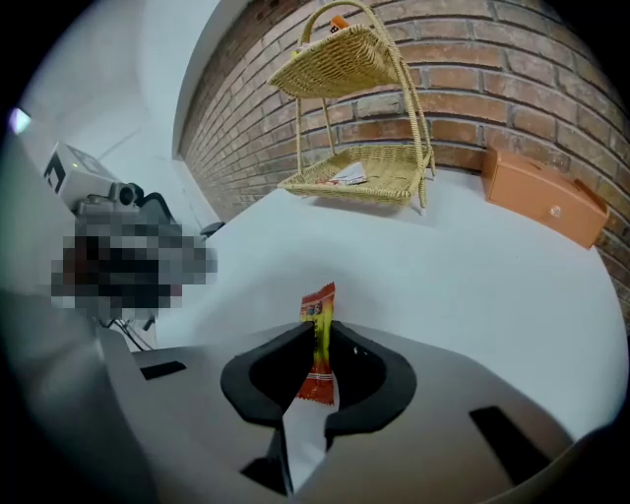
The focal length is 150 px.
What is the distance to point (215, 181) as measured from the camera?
1.198 meters

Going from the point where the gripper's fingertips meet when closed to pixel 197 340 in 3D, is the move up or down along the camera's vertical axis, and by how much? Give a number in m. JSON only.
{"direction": "down", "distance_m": 0.050}

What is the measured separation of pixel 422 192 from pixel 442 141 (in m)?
0.241

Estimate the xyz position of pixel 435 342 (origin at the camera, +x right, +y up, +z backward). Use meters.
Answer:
(0.080, -0.065, -0.081)

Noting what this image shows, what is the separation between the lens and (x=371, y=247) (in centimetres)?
16.4

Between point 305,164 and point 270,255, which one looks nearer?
point 270,255

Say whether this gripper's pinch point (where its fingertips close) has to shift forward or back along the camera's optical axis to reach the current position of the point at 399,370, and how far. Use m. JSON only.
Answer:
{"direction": "back", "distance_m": 0.056}

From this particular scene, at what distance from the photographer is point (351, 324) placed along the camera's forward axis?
110 millimetres

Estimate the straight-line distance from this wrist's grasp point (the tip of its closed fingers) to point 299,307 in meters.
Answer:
0.029

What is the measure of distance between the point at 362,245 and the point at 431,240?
0.261 ft

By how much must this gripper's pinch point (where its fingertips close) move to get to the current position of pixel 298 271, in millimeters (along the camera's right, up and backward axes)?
(-21, 30, -60)

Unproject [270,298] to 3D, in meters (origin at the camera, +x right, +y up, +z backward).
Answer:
(-0.056, -0.050, -0.147)

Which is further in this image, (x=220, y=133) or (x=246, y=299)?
(x=220, y=133)

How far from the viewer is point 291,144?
483 mm

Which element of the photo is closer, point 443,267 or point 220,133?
point 443,267

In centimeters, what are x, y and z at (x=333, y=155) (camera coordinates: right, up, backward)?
(2.5, 23.6, -32.8)

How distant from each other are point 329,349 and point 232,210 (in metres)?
1.696

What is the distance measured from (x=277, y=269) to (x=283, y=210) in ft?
0.552

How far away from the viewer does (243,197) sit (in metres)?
1.035

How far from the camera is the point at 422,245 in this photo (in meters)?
0.145

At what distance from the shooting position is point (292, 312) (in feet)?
0.426

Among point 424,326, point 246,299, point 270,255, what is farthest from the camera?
point 270,255

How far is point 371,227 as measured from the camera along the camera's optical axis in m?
0.188

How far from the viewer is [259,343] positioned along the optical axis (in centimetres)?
11.8

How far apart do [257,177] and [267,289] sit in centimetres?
81.9

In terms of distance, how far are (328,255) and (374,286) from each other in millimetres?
65

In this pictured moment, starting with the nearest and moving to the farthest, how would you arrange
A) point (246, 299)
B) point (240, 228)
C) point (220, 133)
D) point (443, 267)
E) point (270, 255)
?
point (443, 267) → point (246, 299) → point (270, 255) → point (240, 228) → point (220, 133)
